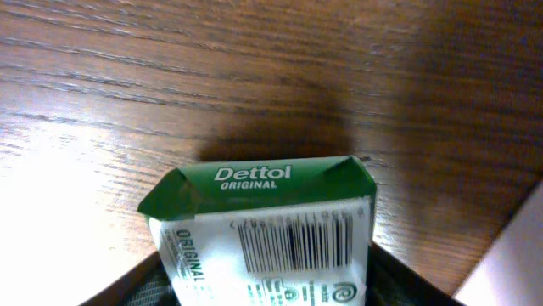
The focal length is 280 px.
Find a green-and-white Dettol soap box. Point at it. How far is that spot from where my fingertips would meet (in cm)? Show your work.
Where the fingertips would meet: pixel (269, 251), depth ≈ 9.5 cm
Green-and-white Dettol soap box: pixel (271, 229), depth ≈ 6.4 cm
Ahead = object depth - fingertip depth = 6.4 - 9.5 = -3.1 cm
Right of the fingertips ≈ 0.1 cm
Down from the fingertips ≈ -1.6 cm
Straight-line distance = sqrt(ahead^2 + right^2 + down^2) = sqrt((-3.1)^2 + 0.1^2 + (-1.6)^2) = 3.5 cm
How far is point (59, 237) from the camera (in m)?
0.107
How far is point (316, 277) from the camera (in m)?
0.069
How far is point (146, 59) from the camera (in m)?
0.078
